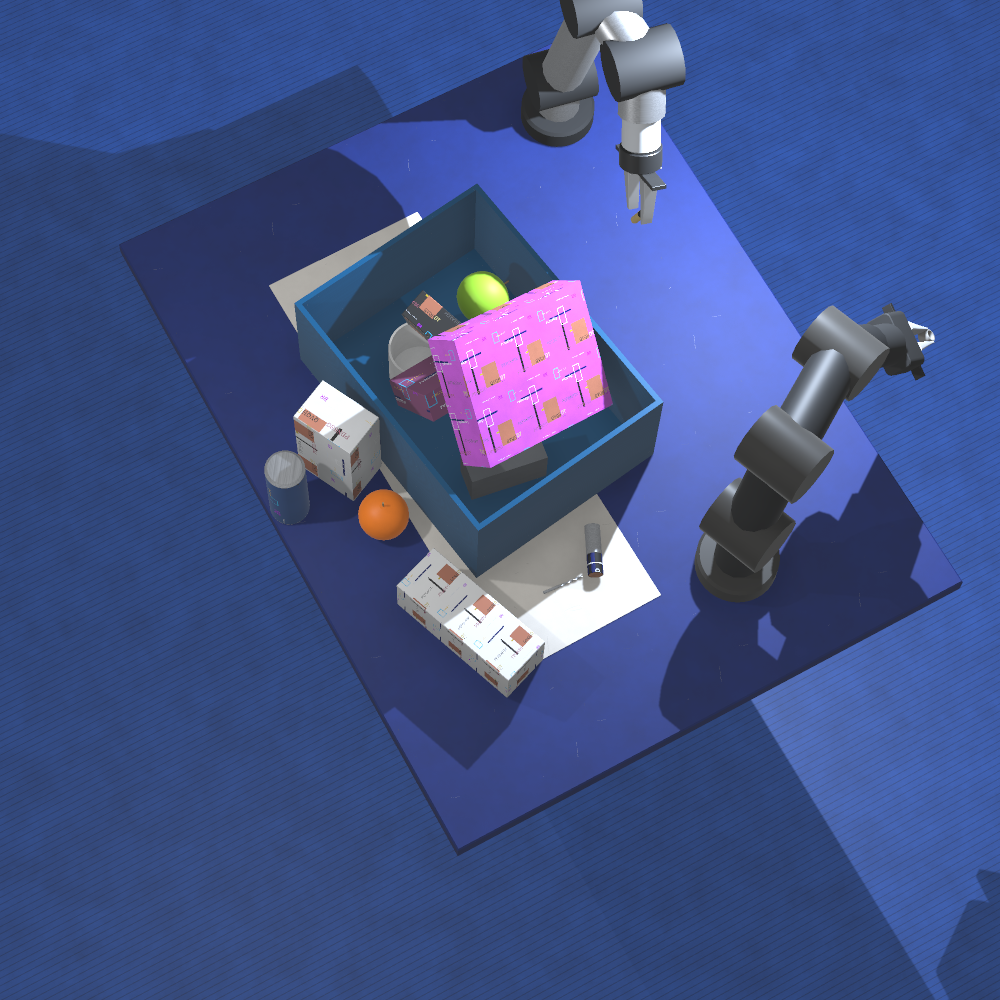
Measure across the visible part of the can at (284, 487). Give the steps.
Actual size ≈ 5.2 cm
Edges: (267, 490), (306, 484)
Apparent size = √((306 - 267)² + (490 - 484)²) = 39 px
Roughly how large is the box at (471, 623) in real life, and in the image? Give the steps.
Actual size ≈ 20.2 cm
Edges: (410, 571), (529, 672)
Apparent size = √((529 - 410)² + (672 - 571)²) = 156 px
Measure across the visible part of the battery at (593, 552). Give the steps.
Actual size ≈ 7.4 cm
Edges: (591, 523), (595, 577)
Apparent size = √((595 - 591)² + (577 - 523)²) = 54 px
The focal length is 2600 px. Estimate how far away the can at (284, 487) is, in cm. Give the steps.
Depth = focal length · actual size / apparent size = 2600 · 5.2 / 39 = 346.7 cm
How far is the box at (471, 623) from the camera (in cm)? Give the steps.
Depth = focal length · actual size / apparent size = 2600 · 20.2 / 156 = 336.7 cm
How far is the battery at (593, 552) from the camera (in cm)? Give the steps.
Depth = focal length · actual size / apparent size = 2600 · 7.4 / 54 = 356.3 cm
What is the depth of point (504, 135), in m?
3.705
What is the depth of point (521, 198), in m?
3.667
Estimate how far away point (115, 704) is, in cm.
433.5
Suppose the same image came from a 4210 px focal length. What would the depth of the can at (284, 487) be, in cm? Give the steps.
Depth = focal length · actual size / apparent size = 4210 · 5.2 / 39 = 561.3 cm
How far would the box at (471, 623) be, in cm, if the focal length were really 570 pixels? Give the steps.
Depth = focal length · actual size / apparent size = 570 · 20.2 / 156 = 73.8 cm
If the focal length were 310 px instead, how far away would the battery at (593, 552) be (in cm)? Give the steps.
Depth = focal length · actual size / apparent size = 310 · 7.4 / 54 = 42.5 cm
